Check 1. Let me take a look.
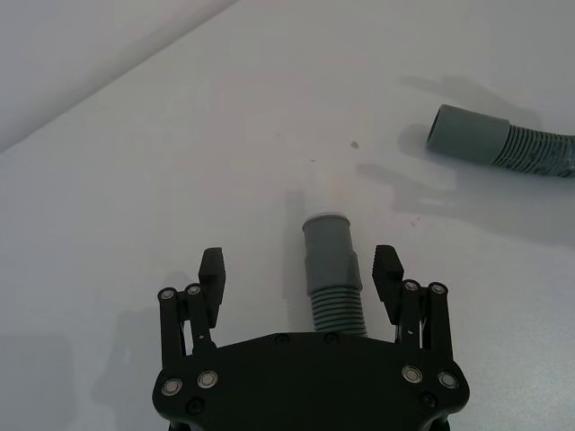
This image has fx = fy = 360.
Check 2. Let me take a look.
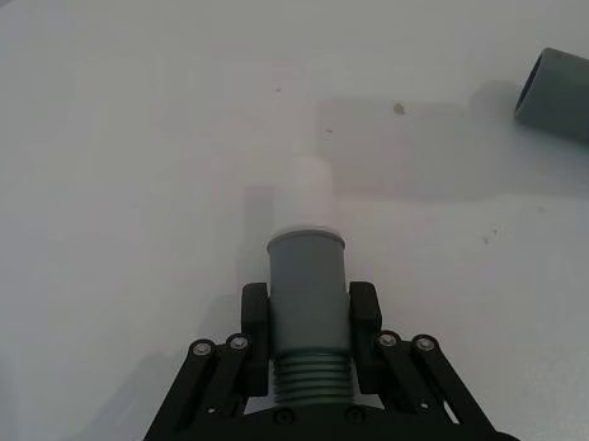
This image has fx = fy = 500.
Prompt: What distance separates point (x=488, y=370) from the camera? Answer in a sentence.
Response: I'd estimate 15.8 cm.

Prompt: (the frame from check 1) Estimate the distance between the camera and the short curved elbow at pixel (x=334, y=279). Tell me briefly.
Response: 16.2 cm, roughly.

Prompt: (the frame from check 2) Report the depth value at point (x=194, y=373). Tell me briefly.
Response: Maybe 13.4 cm.

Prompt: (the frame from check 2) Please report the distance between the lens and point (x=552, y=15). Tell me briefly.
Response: Somewhere near 23.2 cm.

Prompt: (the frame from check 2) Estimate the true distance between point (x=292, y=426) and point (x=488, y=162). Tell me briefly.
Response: roughly 13.4 cm

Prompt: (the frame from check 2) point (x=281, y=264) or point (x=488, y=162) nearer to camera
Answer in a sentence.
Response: That would be point (x=281, y=264).

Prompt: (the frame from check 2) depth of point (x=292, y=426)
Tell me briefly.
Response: Approximately 10.6 cm.

